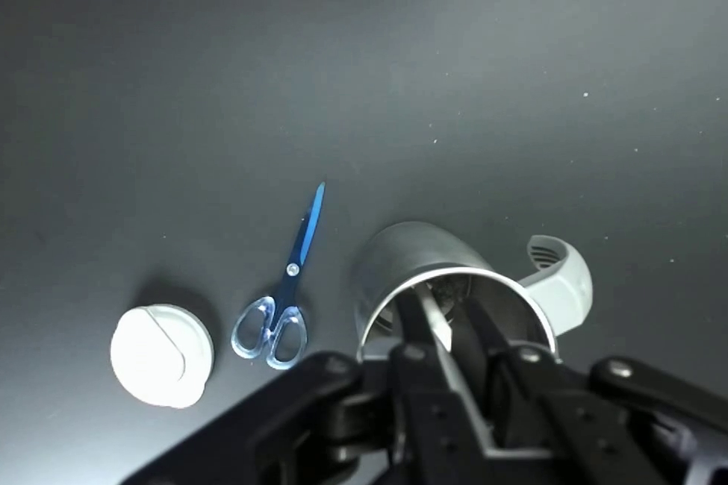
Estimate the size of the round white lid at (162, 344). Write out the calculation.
Physical size ≈ 9.0 cm
Edges: (154, 405), (168, 304)
Size in the image = √((168 − 154)² + (405 − 304)²) = 102 px
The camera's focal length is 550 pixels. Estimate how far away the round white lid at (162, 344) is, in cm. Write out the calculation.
Depth = focal length × physical size ÷ size in the image = 550 × 9.0 ÷ 102 = 48.5 cm
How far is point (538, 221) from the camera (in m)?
0.449
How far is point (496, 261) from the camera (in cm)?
45.6
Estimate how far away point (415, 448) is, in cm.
8.9
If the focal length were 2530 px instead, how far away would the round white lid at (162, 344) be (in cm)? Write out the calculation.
Depth = focal length × physical size ÷ size in the image = 2530 × 9.0 ÷ 102 = 223.2 cm
